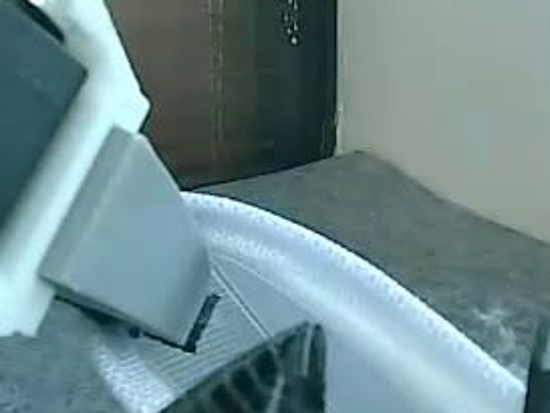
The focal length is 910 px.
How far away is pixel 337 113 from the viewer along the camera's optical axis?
849 mm

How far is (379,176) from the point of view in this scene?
0.774 m

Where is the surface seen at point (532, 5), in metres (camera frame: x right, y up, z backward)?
(0.183, 0.144, -0.626)

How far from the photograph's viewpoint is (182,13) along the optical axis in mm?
780

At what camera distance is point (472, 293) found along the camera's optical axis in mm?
560

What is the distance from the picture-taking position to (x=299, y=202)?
2.350ft

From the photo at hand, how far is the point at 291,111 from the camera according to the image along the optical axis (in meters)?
0.840

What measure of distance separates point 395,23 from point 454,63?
7.9 centimetres

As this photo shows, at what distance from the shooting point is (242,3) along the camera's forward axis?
798mm

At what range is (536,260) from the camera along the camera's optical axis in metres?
0.607

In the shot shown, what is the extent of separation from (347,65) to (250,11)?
0.326 ft

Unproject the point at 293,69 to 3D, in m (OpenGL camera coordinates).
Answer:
(0.016, 0.125, -0.827)

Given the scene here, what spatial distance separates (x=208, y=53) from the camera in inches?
31.51

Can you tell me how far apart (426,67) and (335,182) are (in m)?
0.123

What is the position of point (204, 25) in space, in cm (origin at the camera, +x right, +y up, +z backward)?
(-6.0, 15.6, -79.1)
